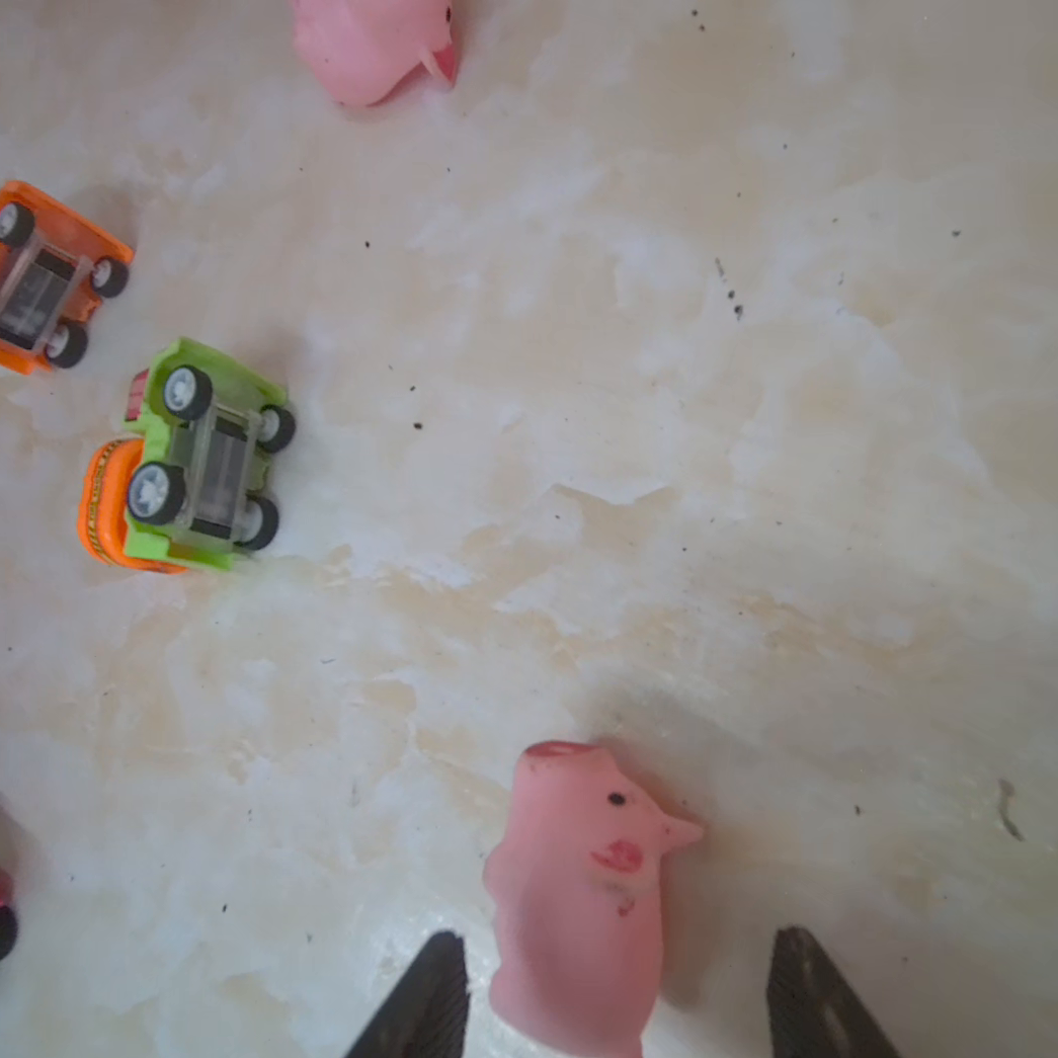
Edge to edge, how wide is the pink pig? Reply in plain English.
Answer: Something like 1.2 inches.
